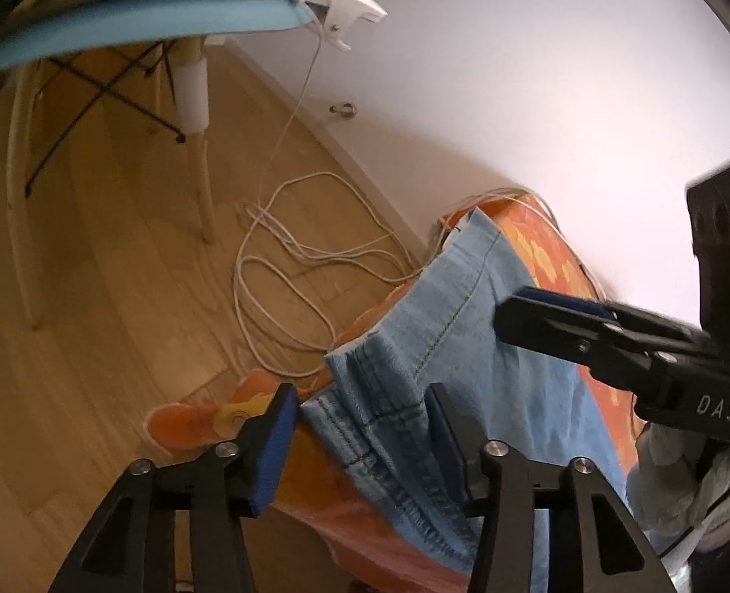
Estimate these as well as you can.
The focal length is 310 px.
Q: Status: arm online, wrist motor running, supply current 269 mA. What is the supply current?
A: The supply current is 269 mA.
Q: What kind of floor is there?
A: A wooden floor
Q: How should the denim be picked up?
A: Pinch a thick fold of the fabric firmly between the fingers and lift it slowly.
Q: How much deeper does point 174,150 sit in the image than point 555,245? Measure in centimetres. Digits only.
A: 7.5
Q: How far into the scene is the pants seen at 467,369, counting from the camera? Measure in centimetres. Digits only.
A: 13.0
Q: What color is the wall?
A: White
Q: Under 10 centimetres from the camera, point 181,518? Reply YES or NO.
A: NO
